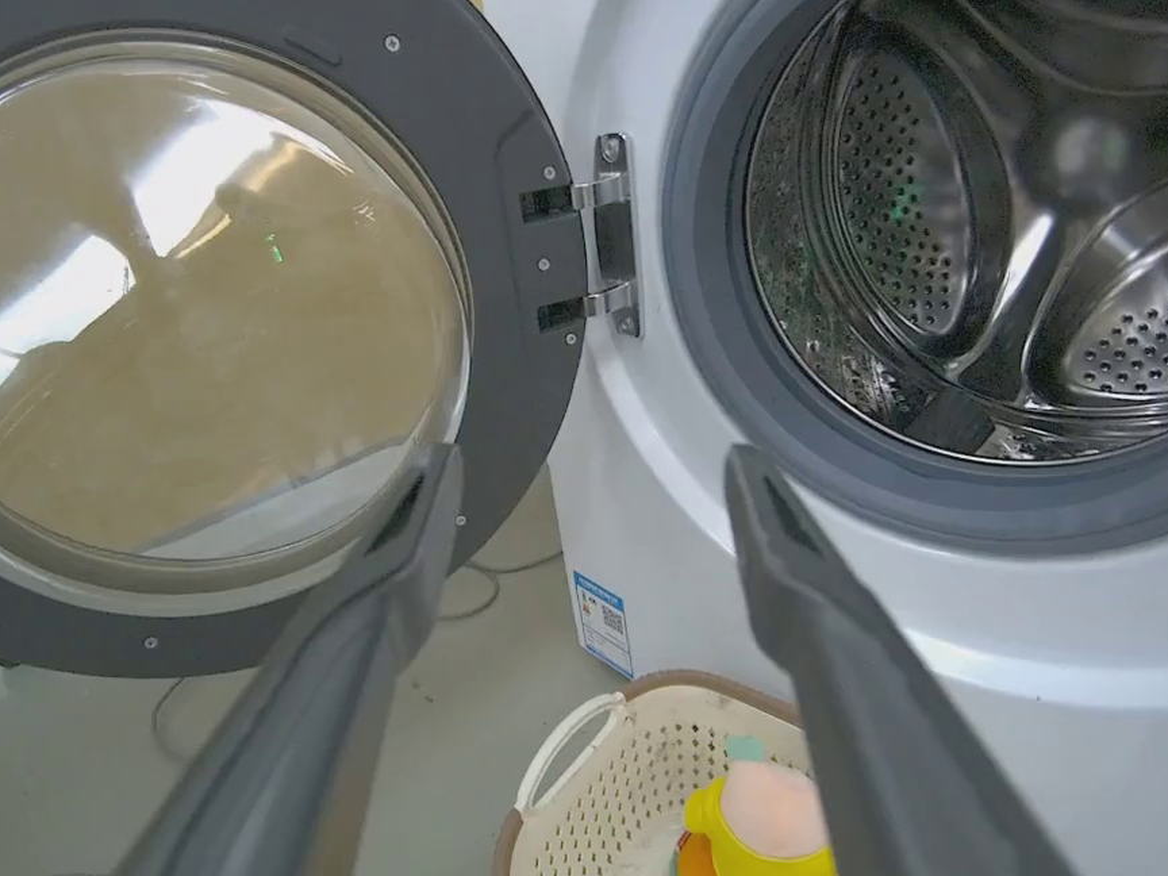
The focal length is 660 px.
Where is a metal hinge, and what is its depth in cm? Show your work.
Pixel: (598, 198)
Edges: (598, 138), (610, 317)
Apparent size = √((610 - 598)² + (317 - 138)²) = 179 px
Physical size ≈ 12.1 cm
Depth = focal length × physical size / apparent size = 660 × 12.1 / 179 = 44.6 cm
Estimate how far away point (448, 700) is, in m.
0.735
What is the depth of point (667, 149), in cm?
41.7
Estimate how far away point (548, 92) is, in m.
0.441
